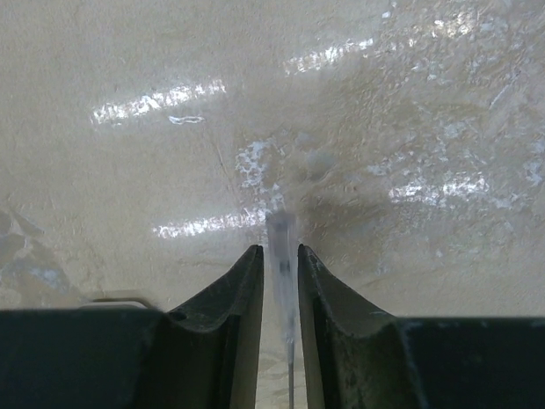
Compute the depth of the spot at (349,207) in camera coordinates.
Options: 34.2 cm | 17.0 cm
17.0 cm

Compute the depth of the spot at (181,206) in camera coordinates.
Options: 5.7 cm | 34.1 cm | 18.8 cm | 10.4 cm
18.8 cm

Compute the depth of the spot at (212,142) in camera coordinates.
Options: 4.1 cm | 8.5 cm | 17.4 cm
17.4 cm

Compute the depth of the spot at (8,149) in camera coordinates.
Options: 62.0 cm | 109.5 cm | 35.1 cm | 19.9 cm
19.9 cm

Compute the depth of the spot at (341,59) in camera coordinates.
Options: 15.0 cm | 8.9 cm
15.0 cm

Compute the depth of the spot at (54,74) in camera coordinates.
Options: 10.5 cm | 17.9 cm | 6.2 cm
17.9 cm

